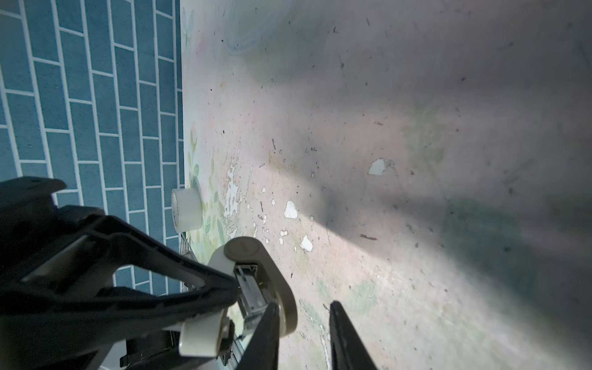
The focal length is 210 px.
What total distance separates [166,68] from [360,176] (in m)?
0.628

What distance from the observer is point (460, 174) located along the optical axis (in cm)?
10.1

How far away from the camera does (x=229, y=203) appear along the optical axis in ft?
1.096

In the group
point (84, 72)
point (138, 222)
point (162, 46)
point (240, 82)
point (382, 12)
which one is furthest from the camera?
point (138, 222)

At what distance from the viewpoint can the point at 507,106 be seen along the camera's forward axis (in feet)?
0.286

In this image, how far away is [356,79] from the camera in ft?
0.463

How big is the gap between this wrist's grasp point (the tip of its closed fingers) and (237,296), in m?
0.038

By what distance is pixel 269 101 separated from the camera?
0.735 ft

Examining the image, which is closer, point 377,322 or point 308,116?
point 377,322

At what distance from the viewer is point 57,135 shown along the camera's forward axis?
451 mm

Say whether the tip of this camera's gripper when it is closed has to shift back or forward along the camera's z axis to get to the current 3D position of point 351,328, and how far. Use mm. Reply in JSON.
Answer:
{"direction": "back", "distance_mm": 17}

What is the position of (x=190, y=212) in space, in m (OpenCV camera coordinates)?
(-0.239, 0.039, 0.450)

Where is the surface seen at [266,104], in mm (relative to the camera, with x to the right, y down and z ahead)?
(-37, -91, 228)

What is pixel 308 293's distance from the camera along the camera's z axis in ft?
0.643

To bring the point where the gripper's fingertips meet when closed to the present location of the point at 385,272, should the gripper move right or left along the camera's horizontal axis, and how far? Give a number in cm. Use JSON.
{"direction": "right", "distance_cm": 5.6}

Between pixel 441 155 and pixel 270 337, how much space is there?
11.0 centimetres

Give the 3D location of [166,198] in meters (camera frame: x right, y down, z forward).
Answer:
(-0.398, 0.013, 0.616)

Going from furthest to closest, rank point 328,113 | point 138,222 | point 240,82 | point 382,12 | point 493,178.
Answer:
point 138,222 > point 240,82 > point 328,113 > point 382,12 > point 493,178

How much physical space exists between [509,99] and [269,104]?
0.625 ft

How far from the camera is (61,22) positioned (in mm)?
419

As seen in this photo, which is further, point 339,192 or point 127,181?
point 127,181

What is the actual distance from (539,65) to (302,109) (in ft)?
0.455

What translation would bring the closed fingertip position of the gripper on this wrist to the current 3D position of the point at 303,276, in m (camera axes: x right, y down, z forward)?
(0.003, 0.024, 0.106)

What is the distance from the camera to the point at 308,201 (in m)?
0.187

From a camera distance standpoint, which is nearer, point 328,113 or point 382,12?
point 382,12

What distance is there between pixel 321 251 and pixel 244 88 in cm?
21.4
